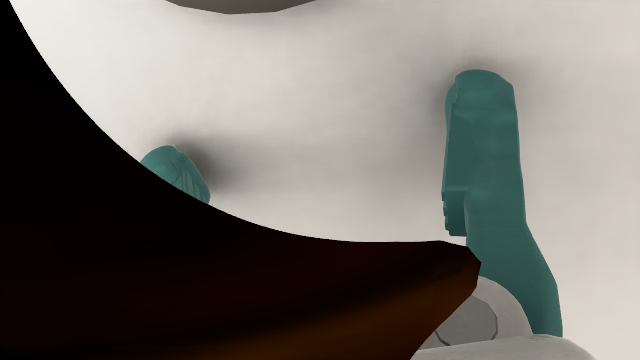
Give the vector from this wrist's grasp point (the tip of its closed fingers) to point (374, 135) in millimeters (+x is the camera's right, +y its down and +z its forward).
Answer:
(18, -2, 4)

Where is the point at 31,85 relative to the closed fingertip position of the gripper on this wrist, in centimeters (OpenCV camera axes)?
(-1.1, 0.8, -10.6)

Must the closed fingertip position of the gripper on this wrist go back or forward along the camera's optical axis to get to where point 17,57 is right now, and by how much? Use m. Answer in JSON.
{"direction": "back", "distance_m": 0.106}

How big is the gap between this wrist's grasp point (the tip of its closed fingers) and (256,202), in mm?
37

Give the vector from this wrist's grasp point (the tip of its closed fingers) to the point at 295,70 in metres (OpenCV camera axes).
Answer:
(-0.006, -0.018, -0.010)

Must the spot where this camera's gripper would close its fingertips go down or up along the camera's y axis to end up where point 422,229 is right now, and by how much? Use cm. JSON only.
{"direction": "down", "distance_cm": 3.0}

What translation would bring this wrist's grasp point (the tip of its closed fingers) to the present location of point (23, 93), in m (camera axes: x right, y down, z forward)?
(-0.011, 0.008, -0.106)

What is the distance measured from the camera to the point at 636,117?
123mm

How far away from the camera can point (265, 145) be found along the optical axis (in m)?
0.13

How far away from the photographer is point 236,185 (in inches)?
5.49

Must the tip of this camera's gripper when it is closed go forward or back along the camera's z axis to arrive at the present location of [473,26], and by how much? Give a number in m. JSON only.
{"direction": "back", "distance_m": 0.017}

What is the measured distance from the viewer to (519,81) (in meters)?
0.12

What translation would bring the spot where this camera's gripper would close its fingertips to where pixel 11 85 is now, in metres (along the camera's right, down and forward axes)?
(-0.011, 0.008, -0.106)

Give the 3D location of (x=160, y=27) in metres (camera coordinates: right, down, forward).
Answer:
(-0.040, -0.038, 0.104)

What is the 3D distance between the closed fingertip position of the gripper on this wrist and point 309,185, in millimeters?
22

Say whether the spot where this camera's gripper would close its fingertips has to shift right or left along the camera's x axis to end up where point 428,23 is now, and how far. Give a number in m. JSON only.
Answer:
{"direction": "right", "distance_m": 0.028}

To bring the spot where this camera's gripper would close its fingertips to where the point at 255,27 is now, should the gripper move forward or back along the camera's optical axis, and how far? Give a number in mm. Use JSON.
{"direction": "back", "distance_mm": 18}
